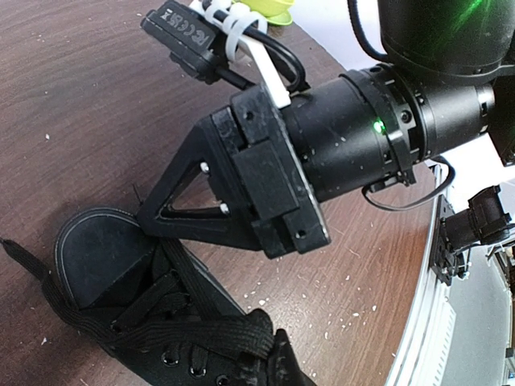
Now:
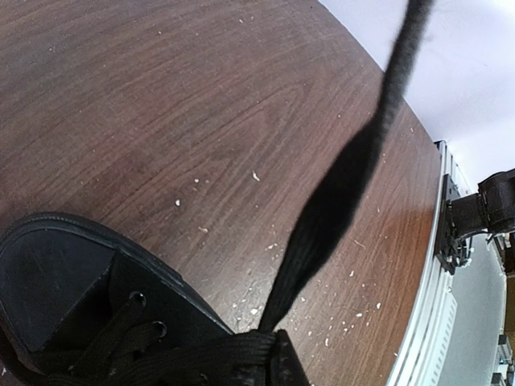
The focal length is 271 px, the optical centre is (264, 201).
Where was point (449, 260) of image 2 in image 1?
[444, 271]
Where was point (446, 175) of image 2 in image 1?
[440, 196]
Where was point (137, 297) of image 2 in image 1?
[173, 272]
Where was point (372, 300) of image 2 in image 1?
[368, 302]
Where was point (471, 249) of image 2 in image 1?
[468, 263]
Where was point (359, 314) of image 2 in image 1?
[355, 314]
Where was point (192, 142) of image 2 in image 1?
hidden
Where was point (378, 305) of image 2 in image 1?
[374, 308]
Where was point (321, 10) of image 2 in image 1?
[319, 50]
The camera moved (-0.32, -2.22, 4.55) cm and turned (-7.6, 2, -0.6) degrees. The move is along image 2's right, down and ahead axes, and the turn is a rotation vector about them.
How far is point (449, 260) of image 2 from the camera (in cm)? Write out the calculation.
In image 1: (444, 271)
Lens distortion: too large to triangulate
Depth ≈ 34.1 cm
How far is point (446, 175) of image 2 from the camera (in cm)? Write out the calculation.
In image 1: (440, 196)
Lens distortion: too large to triangulate
Depth ≈ 44.2 cm
